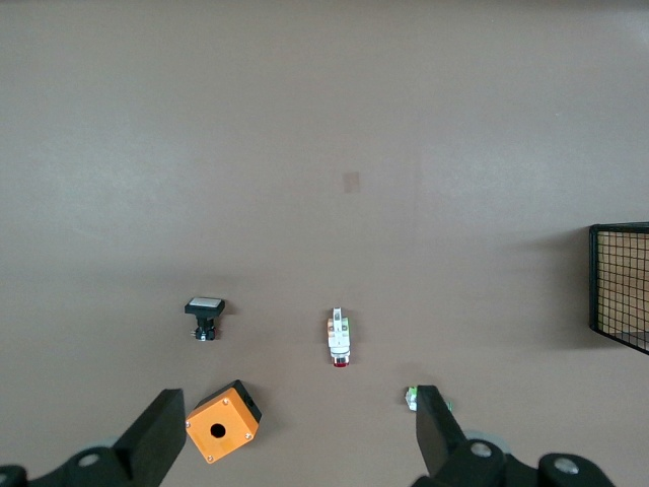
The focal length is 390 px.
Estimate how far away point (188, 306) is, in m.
0.564
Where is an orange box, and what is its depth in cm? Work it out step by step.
Position in the image: (224, 421)
Edge pixels: (208, 397), (239, 447)
Size in pixels = sqrt((239 - 208)^2 + (447 - 397)^2) = 59 px
True size: about 8.1 cm
Distance from the camera = focal length * true size / size in pixels = 390 * 8.1 / 59 = 53.5 cm
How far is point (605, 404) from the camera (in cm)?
59.1
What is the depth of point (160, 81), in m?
0.566
